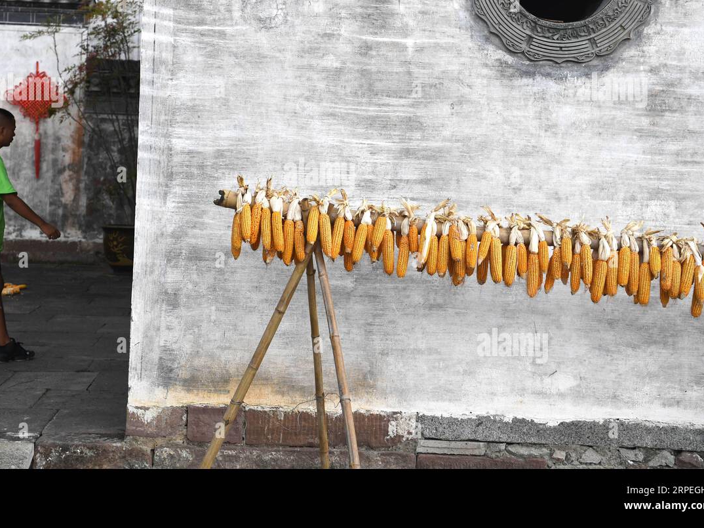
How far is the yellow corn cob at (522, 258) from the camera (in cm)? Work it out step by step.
Edge pixels: (522, 243), (522, 277)
True size ≈ 15.4 cm
Size in the image = 277 - 243 = 34 px
Focal length ≈ 770 px
Depth = focal length × true size / size in the image = 770 × 15.4 / 34 = 348.8 cm
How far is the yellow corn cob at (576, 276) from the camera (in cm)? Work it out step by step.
Edge pixels: (575, 253), (575, 293)
True size ≈ 18.4 cm
Size in the image = 293 - 253 = 40 px
Depth = focal length × true size / size in the image = 770 × 18.4 / 40 = 354.2 cm
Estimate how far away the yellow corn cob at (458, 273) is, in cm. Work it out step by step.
Edge pixels: (458, 261), (458, 285)
True size ≈ 11.4 cm
Size in the image = 285 - 261 = 24 px
Depth = focal length × true size / size in the image = 770 × 11.4 / 24 = 365.8 cm
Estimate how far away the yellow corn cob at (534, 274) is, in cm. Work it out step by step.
Edge pixels: (533, 252), (533, 297)
True size ≈ 20.6 cm
Size in the image = 297 - 252 = 45 px
Depth = focal length × true size / size in the image = 770 × 20.6 / 45 = 352.5 cm
